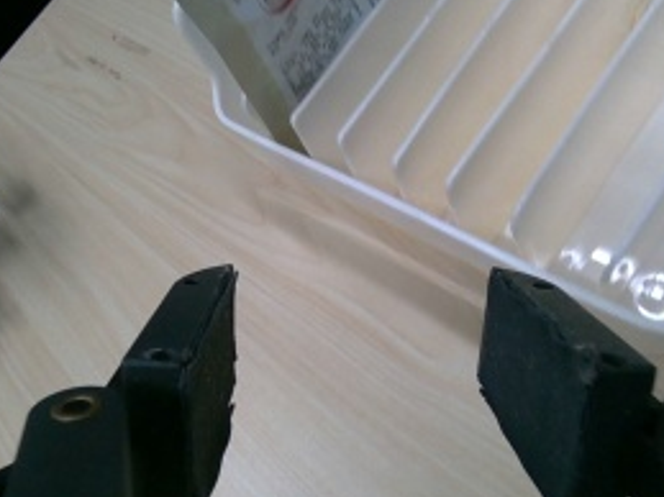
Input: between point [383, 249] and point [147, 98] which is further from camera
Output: Out of point [383, 249] and point [147, 98], the one further from the camera is point [147, 98].
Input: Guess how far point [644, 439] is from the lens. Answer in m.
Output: The distance from the camera to point [644, 439] is 0.071 m.
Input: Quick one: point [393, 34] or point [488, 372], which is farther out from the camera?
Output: From the camera's viewpoint, the farther of point [488, 372] and point [393, 34] is point [393, 34].
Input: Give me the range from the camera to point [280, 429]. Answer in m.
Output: By my estimate, point [280, 429] is 0.237 m from the camera.
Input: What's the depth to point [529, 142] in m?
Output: Relative to the camera, point [529, 142] sits at a depth of 0.210 m.
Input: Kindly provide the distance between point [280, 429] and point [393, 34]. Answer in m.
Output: The straight-line distance between point [280, 429] and point [393, 34] is 0.173 m.
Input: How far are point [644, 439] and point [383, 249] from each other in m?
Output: As the crow flies, point [644, 439] to point [383, 249] is 0.185 m.
